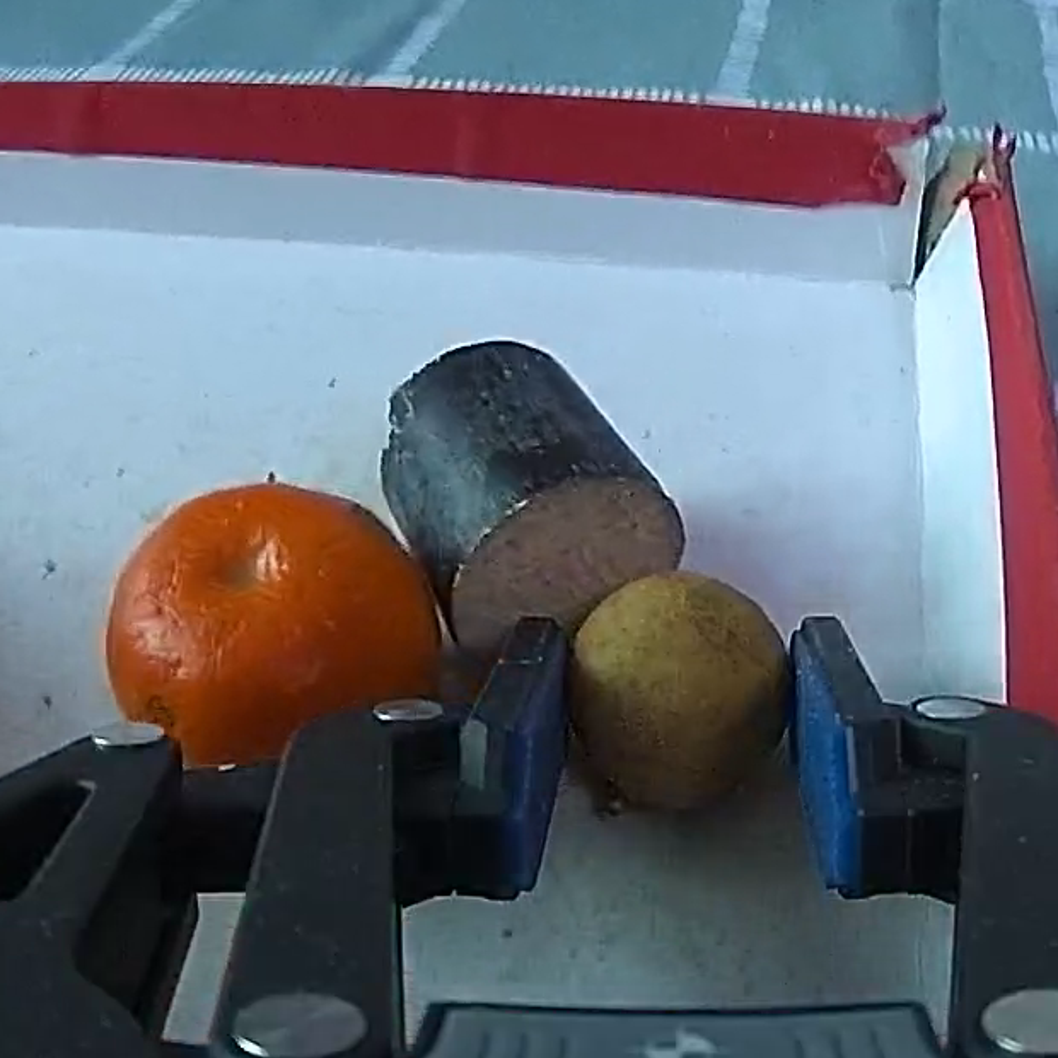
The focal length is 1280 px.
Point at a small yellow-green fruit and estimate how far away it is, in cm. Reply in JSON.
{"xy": [674, 683], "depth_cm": 13.2}
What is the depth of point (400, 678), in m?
0.148
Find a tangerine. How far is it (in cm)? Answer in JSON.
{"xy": [267, 606], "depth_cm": 14.4}
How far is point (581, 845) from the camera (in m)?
0.154
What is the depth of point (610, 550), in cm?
16.1
